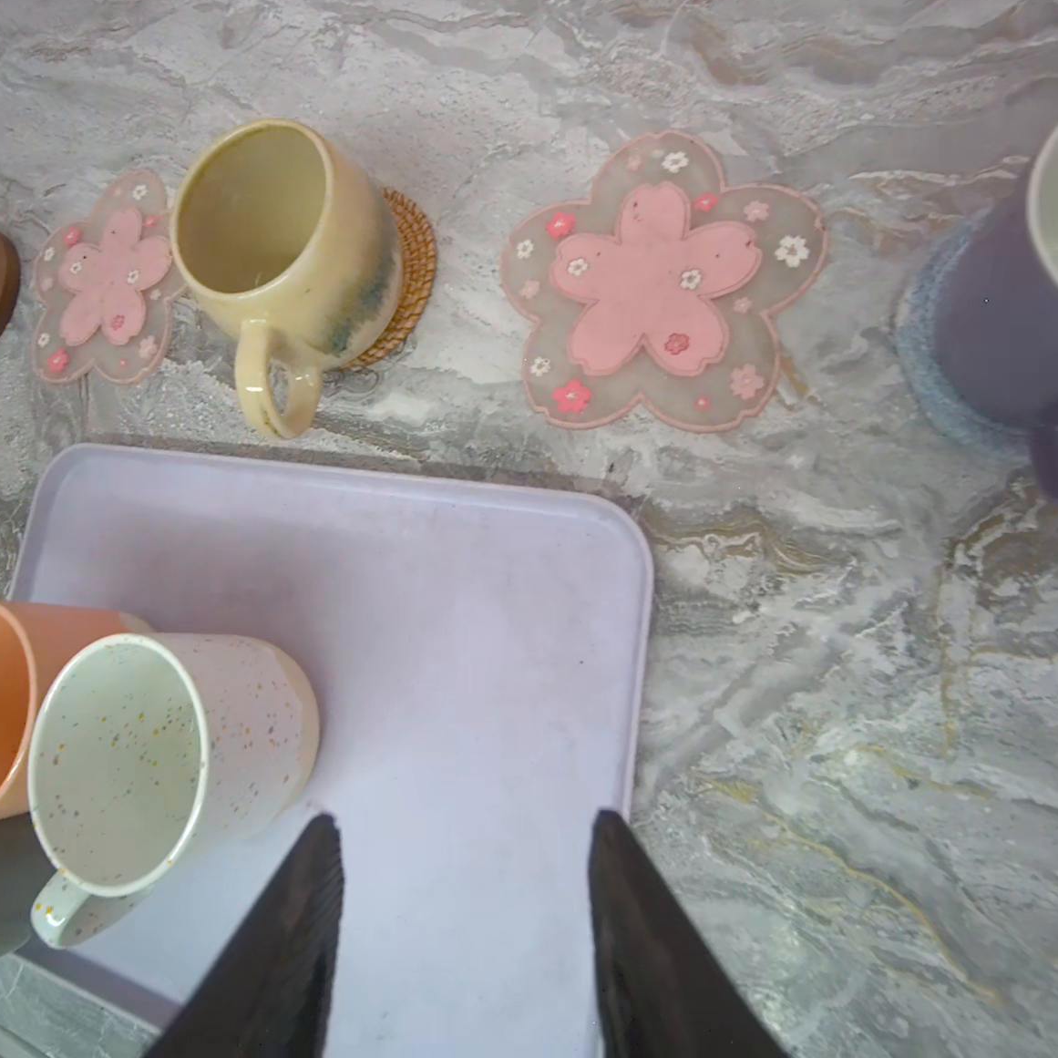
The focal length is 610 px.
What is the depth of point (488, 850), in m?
0.279
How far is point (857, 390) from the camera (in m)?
0.271
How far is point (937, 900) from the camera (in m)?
0.229
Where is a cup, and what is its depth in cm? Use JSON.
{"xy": [282, 224], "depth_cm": 31.9}
